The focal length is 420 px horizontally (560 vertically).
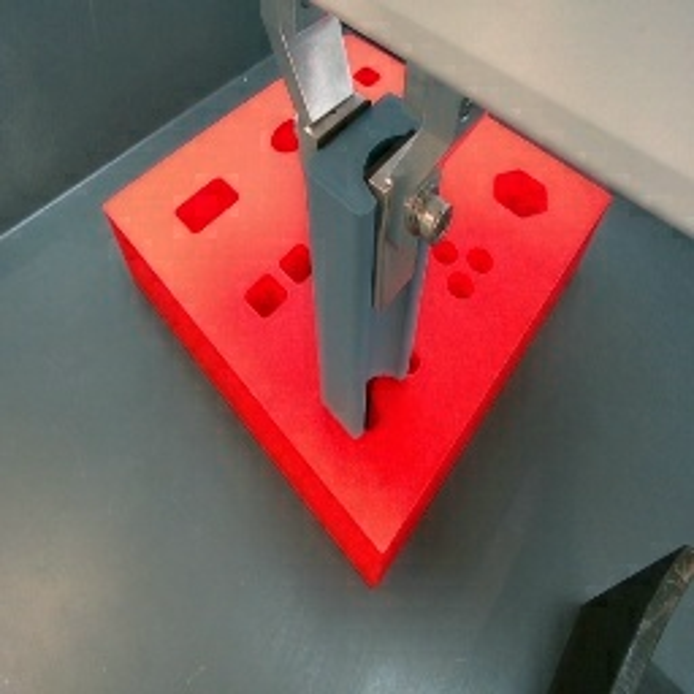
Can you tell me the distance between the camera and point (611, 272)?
0.302 metres

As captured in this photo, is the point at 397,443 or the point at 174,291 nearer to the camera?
the point at 397,443

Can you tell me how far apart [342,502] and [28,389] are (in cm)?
21.0

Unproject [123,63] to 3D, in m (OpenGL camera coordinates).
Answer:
(-0.174, 0.172, -0.338)

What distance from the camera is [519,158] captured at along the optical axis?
281mm

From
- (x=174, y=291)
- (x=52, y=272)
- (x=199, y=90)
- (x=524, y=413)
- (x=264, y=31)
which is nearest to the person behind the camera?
(x=174, y=291)

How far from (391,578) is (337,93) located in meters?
0.168

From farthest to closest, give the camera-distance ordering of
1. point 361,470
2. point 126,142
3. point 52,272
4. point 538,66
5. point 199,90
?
point 199,90
point 126,142
point 52,272
point 361,470
point 538,66

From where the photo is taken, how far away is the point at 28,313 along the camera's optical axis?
284 millimetres

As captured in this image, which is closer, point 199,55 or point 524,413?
point 524,413

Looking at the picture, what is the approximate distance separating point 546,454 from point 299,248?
16.7 cm

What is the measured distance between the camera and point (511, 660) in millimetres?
195

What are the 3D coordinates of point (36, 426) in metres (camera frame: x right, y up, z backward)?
(-0.178, -0.035, -0.246)

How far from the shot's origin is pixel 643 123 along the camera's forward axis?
0.190ft

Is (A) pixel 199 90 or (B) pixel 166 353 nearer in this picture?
(B) pixel 166 353

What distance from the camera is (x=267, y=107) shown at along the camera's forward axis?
304 mm

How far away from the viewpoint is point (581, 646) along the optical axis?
0.590ft

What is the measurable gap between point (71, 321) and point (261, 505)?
16.7 centimetres

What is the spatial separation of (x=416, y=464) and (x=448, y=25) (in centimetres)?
14.0

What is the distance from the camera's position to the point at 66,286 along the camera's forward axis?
0.295 m

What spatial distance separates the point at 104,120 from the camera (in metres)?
0.343

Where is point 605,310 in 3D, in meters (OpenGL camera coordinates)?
(0.182, 0.019, -0.287)

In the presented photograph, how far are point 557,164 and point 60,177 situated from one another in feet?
1.217
